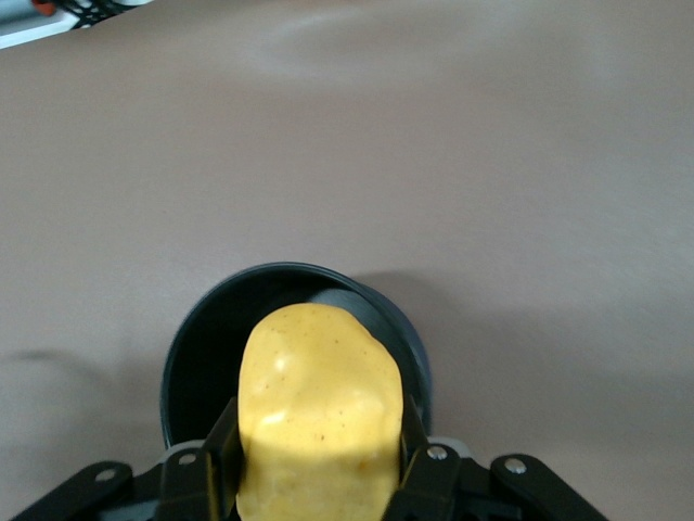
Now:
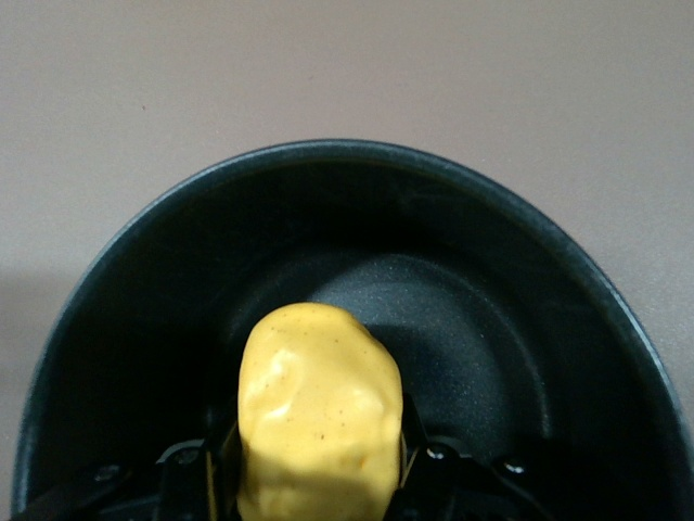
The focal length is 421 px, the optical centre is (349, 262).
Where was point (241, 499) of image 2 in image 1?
moved
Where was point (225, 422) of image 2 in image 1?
on the gripper
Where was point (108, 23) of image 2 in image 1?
[127, 150]
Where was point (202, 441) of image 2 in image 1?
on the gripper
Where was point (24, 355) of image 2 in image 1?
[123, 378]
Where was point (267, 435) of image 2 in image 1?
moved
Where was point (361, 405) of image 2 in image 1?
moved
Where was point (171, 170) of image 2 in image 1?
[191, 249]
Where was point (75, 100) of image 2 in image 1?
[117, 208]
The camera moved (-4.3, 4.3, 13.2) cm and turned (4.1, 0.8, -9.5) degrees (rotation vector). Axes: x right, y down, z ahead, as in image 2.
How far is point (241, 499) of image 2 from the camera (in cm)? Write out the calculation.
In image 1: it moved, so can't triangulate
Estimated depth: about 13.0 cm
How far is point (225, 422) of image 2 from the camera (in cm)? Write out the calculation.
In image 1: it moves with the camera, so can't triangulate
Estimated depth: about 13.5 cm
